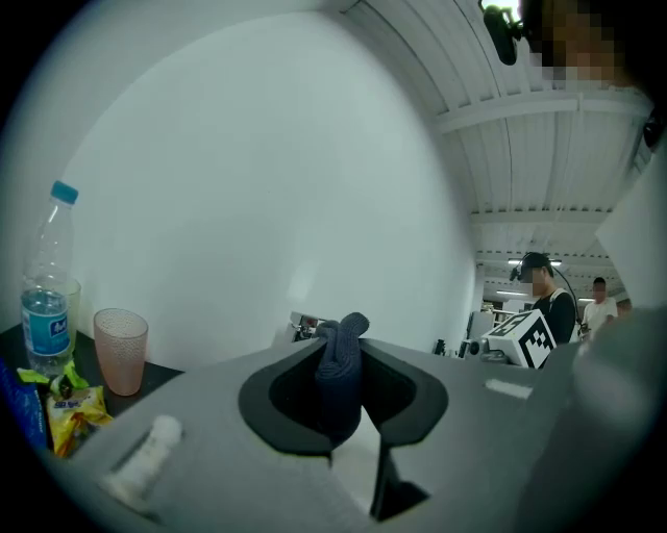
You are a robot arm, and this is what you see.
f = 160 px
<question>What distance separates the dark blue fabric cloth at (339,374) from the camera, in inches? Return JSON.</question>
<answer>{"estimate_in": 3.1}</answer>
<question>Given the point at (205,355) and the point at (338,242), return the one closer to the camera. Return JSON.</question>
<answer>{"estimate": "point at (205,355)"}</answer>
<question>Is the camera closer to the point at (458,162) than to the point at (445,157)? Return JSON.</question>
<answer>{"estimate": false}</answer>
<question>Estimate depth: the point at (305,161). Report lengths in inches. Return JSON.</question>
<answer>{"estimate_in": 12.9}</answer>
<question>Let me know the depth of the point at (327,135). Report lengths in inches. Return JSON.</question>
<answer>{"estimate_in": 14.2}</answer>
